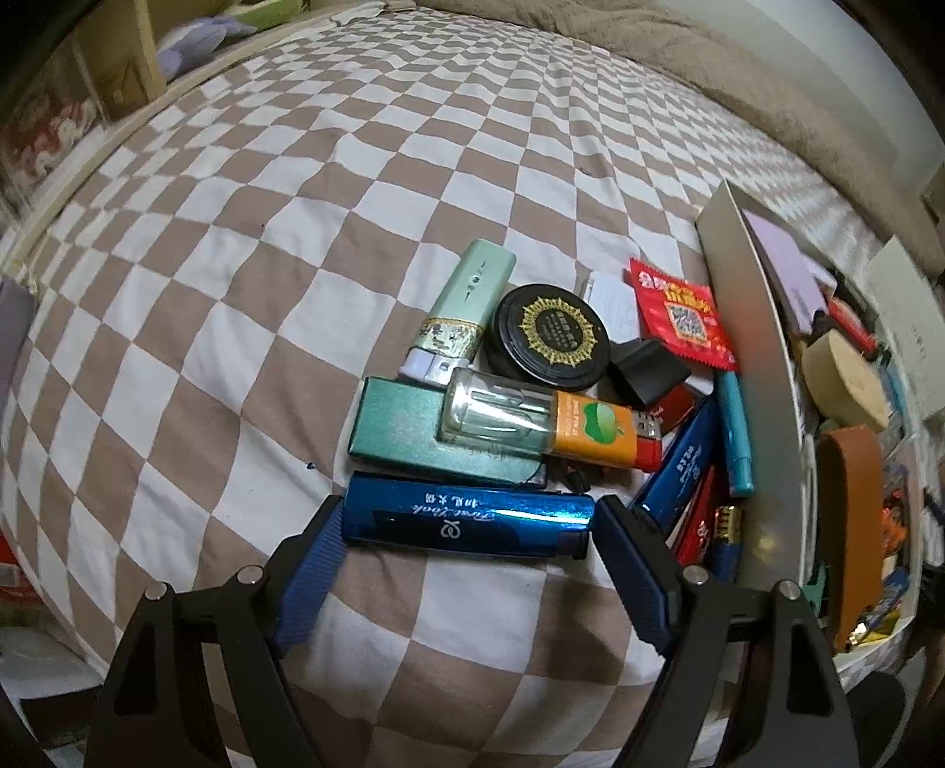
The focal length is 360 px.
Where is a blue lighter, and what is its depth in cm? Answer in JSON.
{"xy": [385, 510], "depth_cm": 10.3}
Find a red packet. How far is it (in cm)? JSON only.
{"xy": [677, 310], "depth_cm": 16.3}
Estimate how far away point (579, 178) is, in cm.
21.6
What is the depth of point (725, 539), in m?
0.117
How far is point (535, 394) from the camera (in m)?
0.121
